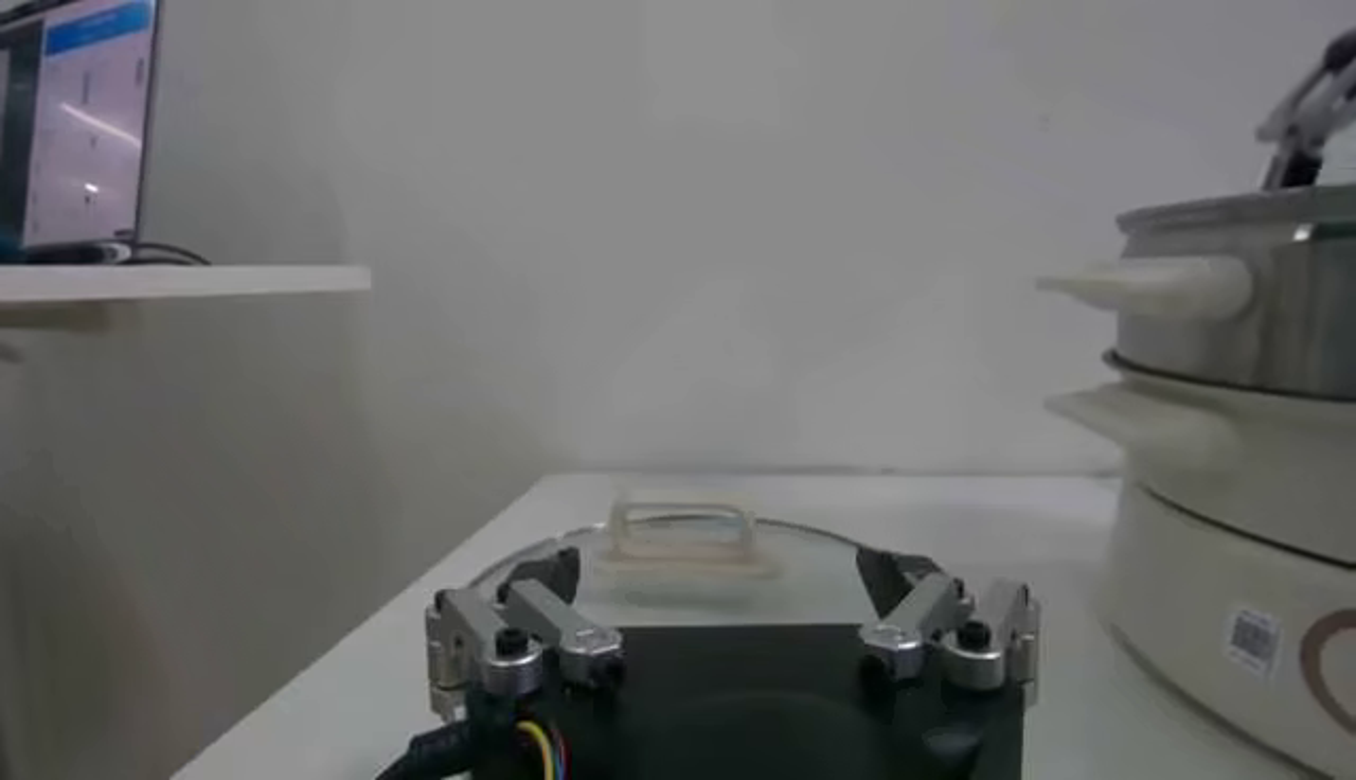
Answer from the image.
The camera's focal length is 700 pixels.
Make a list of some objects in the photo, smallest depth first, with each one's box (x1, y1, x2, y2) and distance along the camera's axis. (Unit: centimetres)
1. white wall shelf: [0, 265, 371, 307]; 31.8 cm
2. glass pot lid: [470, 504, 875, 627]; 40.9 cm
3. computer monitor: [0, 0, 157, 259]; 62.3 cm

